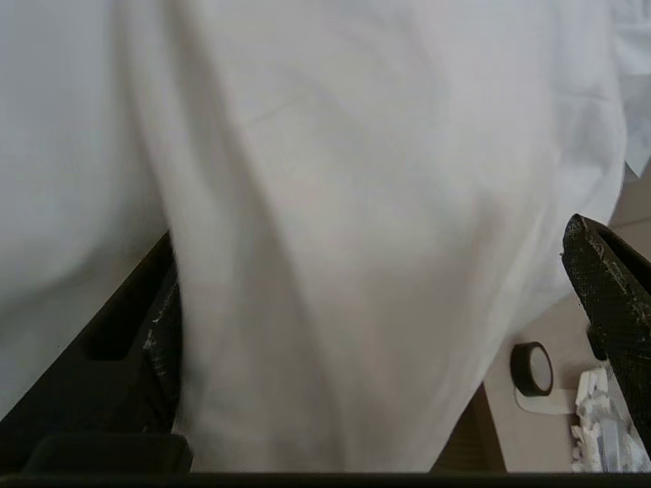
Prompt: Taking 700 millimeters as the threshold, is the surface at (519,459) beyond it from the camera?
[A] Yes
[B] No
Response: [B] No

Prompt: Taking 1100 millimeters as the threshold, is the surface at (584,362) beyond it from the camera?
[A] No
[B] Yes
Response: [A] No

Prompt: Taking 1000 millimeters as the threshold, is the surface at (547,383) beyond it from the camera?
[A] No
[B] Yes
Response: [A] No

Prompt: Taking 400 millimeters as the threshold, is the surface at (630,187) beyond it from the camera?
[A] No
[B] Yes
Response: [B] Yes

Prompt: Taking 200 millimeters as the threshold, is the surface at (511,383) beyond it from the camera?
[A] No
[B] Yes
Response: [B] Yes

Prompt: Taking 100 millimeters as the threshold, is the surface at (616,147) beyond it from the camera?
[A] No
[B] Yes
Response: [B] Yes

